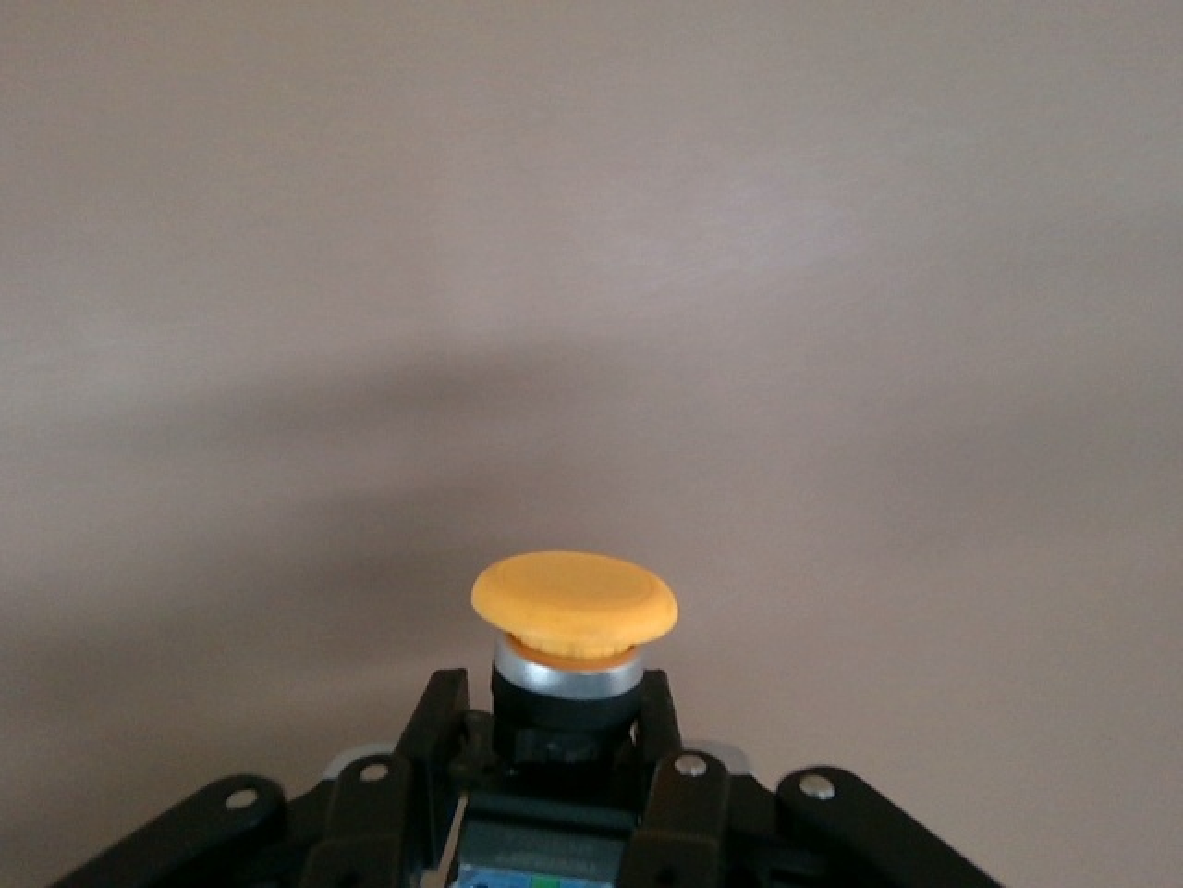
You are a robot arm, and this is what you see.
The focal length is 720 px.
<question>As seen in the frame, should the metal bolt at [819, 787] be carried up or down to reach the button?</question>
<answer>up</answer>
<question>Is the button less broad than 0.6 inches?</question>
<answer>no</answer>
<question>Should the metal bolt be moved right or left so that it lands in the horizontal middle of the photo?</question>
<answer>left</answer>
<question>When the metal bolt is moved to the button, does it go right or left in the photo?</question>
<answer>left</answer>
